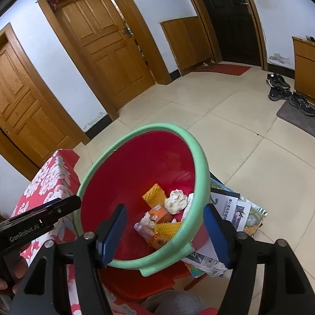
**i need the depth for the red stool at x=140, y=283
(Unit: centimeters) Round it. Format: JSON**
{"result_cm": 19}

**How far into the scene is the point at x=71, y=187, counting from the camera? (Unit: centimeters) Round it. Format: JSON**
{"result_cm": 30}

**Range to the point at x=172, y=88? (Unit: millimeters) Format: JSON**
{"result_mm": 1735}

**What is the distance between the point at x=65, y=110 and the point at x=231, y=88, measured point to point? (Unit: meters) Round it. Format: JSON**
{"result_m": 1.77}

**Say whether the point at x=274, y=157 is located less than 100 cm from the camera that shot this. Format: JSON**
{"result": true}

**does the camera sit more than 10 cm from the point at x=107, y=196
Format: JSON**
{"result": true}

